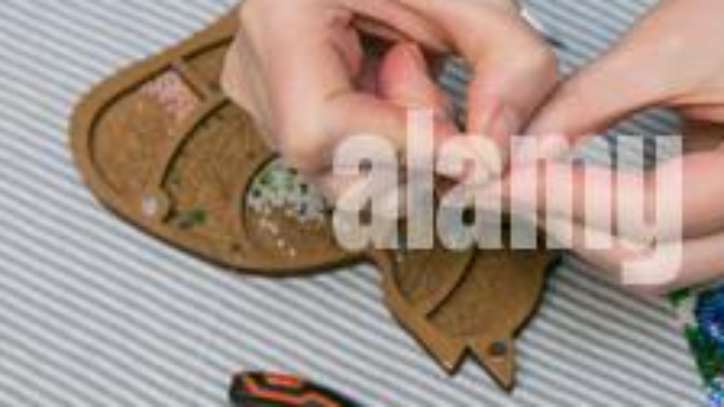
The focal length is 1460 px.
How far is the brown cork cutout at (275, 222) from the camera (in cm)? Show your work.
Edges: (107, 76), (515, 384)
Physical size ≈ 21.7 cm
Apparent size = √((515 - 107)² + (384 - 76)²) = 511 px
Distance = focal length · physical size / apparent size = 1460 · 21.7 / 511 = 62.0 cm
